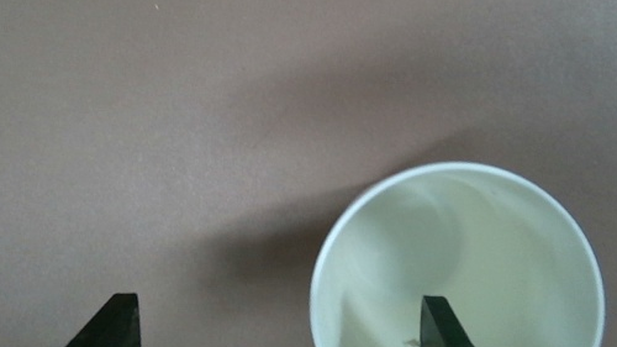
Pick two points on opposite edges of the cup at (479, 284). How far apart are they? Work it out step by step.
Physical size ≈ 7.6 cm
Opposite edges: (310, 318), (596, 262)
Size in pixels = √((596 - 310)² + (318 - 262)²) = 291 px
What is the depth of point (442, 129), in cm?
20.7
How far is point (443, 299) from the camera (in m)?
0.14
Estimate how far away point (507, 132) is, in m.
0.21
